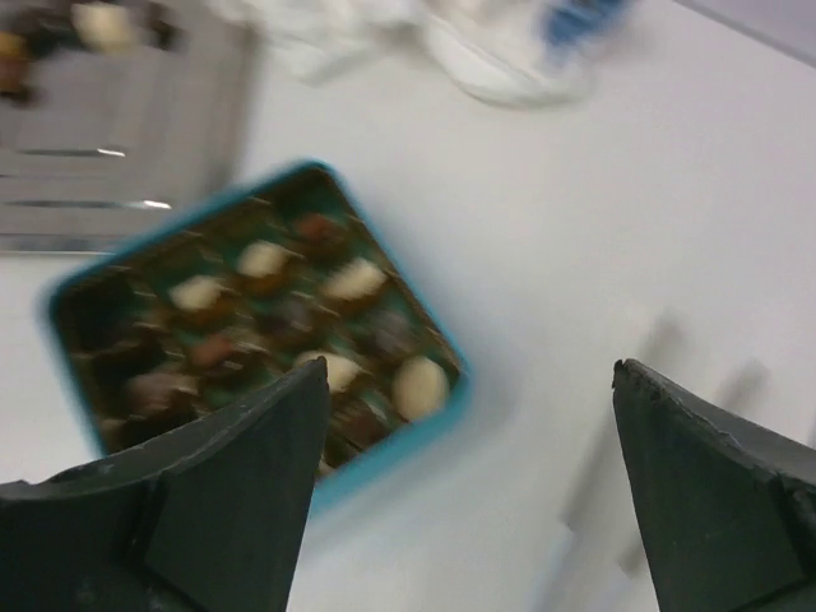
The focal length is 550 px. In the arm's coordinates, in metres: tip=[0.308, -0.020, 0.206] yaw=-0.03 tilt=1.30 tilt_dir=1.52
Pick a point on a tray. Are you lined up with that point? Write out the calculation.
Tray: pixel (134, 321)
Spot straight below the gripper: (452, 467)
Offset right in the image ≈ -0.186 m
Offset up in the image ≈ 0.074 m
Image right, in the arm's axes = (cos(yaw), sin(yaw)) = (cos(-0.03), sin(-0.03)) = (1.000, -0.030)
Image up, in the arm's axes = (-sin(yaw), cos(yaw)) = (0.030, 1.000)
Move = offset right · image right + offset up · image up = -0.186 · (1.000, -0.030) + 0.074 · (0.030, 1.000) = (-0.184, 0.080) m
Goal = tip + move = (0.308, -0.020) + (-0.184, 0.080) = (0.124, 0.060) m
Length of the move = √((-0.184)² + 0.080²) = 0.201 m
Lined up (within 0.02 m)? 0.201 ≥ 0.02, so no
